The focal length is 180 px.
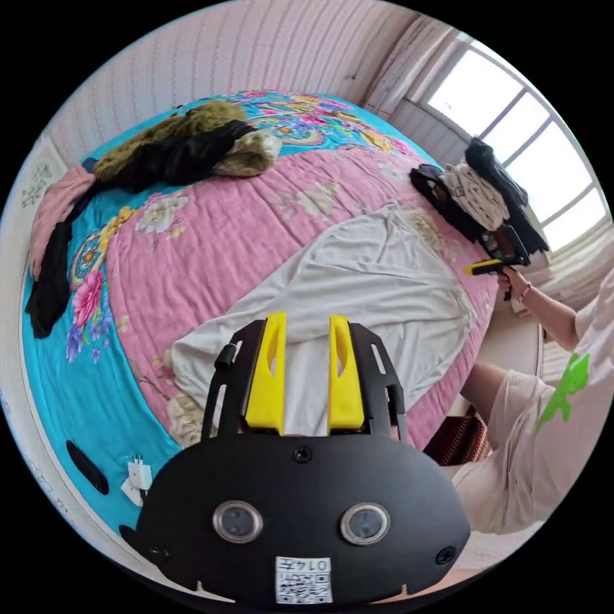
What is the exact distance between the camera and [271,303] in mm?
326

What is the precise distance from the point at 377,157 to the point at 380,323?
32.48 inches

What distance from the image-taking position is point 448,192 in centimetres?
56.5

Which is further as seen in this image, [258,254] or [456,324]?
[456,324]

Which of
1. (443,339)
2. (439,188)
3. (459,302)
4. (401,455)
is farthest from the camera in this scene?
(439,188)

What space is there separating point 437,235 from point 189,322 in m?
0.83

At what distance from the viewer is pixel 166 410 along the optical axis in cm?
22.9

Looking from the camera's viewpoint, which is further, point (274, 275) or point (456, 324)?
point (456, 324)

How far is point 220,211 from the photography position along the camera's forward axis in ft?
1.15

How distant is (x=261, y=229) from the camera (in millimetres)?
362

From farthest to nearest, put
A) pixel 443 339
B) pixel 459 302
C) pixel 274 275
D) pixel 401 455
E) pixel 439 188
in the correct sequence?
pixel 439 188 → pixel 459 302 → pixel 443 339 → pixel 274 275 → pixel 401 455

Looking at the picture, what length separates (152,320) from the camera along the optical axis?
25.9 centimetres

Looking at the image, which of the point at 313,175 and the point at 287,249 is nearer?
the point at 287,249

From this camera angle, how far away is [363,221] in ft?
1.50

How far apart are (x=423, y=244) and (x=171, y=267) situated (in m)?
0.72

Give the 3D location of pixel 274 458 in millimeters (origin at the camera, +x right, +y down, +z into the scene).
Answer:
(-11, 44, 44)

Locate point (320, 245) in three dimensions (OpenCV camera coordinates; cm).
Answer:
(2.2, -15.3, 38.7)

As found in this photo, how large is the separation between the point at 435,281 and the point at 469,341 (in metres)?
0.24

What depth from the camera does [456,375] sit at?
40.3 cm

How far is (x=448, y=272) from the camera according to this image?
1.671 ft

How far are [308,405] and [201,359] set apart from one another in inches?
8.06

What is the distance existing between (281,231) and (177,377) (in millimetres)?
357

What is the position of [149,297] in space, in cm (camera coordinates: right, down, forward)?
(-31.3, -3.2, 26.7)
